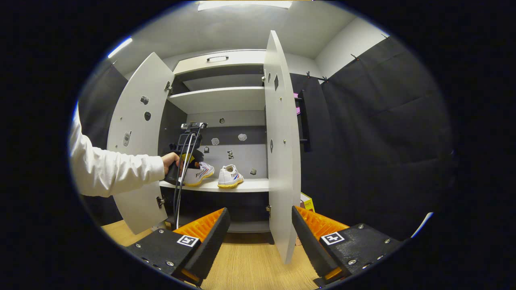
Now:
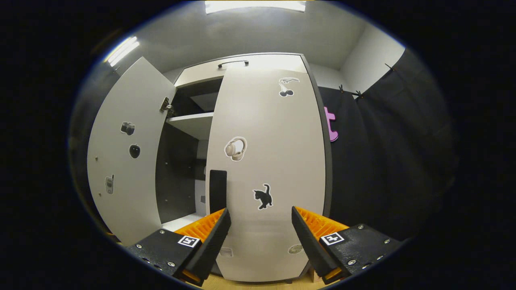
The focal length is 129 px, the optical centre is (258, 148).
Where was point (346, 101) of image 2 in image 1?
[311, 84]
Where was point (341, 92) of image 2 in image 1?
[308, 77]
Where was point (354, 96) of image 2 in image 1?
[320, 81]
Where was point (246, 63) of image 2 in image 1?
[227, 56]
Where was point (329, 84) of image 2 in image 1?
[301, 71]
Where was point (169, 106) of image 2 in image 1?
[170, 87]
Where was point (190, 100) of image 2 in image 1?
[182, 84]
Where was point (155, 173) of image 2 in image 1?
[158, 134]
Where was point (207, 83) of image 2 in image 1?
[197, 71]
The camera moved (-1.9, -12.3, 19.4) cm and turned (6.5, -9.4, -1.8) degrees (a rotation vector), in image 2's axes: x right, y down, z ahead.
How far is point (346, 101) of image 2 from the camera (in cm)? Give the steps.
In image 1: (311, 84)
Lens distortion: too large to triangulate
Depth ≈ 79.3 cm
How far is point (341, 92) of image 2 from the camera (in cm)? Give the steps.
In image 1: (308, 77)
Lens distortion: too large to triangulate
Depth ≈ 82.8 cm
